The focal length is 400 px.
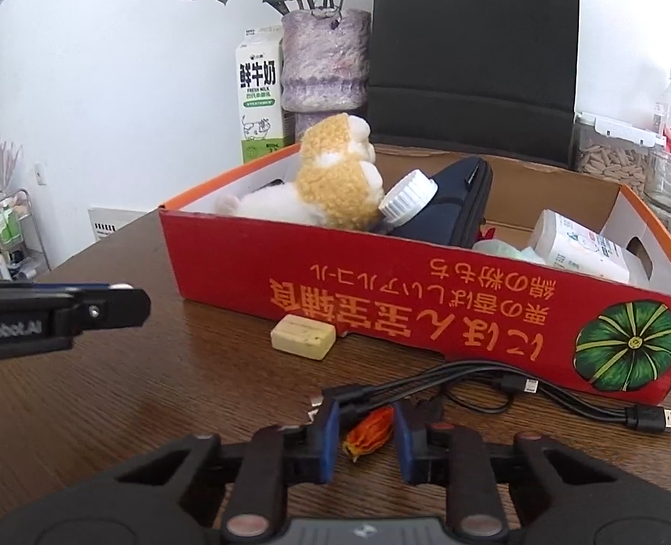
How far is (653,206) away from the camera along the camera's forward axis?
31.9 cm

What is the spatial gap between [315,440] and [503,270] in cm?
11.5

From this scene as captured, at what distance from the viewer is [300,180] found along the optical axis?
26.8cm

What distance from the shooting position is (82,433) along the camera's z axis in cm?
16.9

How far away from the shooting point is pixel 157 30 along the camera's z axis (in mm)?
697

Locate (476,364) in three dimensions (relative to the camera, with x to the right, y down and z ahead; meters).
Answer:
(0.072, 0.046, 0.190)

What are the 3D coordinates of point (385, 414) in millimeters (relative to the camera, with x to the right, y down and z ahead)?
(22, 62, 166)

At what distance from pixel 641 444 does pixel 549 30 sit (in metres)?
0.417

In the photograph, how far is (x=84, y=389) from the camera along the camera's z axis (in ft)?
0.652

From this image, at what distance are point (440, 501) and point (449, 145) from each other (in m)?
0.420

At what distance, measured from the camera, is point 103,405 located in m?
0.188

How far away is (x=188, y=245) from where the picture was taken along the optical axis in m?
0.247

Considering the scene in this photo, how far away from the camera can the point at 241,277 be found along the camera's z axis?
9.42 inches

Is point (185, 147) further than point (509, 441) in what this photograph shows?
Yes

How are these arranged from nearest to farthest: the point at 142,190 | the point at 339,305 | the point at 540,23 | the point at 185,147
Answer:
1. the point at 339,305
2. the point at 540,23
3. the point at 185,147
4. the point at 142,190

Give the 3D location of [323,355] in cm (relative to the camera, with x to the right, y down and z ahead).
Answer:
(-0.7, 4.5, 21.6)

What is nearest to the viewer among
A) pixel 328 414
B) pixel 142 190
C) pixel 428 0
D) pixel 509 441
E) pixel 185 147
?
pixel 328 414

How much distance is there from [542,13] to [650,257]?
0.306m

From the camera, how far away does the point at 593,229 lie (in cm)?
33.3

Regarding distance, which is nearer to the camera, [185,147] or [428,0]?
[428,0]

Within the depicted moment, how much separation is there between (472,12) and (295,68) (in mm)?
239

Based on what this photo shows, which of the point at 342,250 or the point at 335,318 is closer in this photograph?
the point at 342,250

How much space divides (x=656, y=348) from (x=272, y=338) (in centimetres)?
20.8
